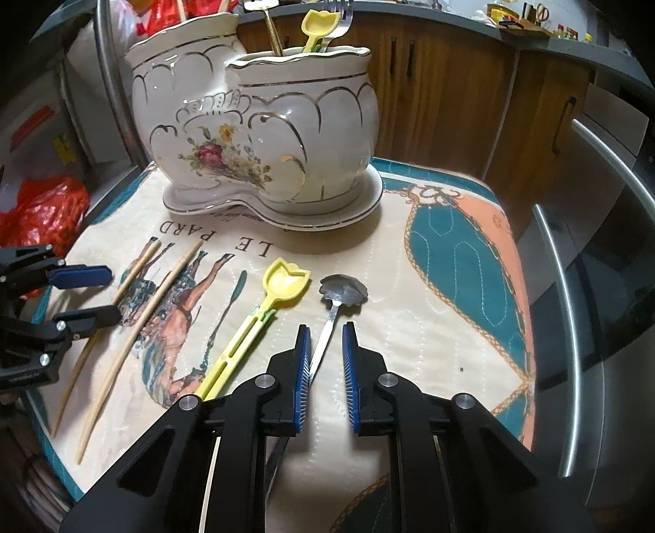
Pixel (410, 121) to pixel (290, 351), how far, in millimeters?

~990 millimeters

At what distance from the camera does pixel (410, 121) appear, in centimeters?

~81 centimeters

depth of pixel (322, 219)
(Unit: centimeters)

~15 centimeters

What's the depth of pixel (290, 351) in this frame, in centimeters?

~10 centimeters

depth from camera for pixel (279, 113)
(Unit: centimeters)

~10 centimeters

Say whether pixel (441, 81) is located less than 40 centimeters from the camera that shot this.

no

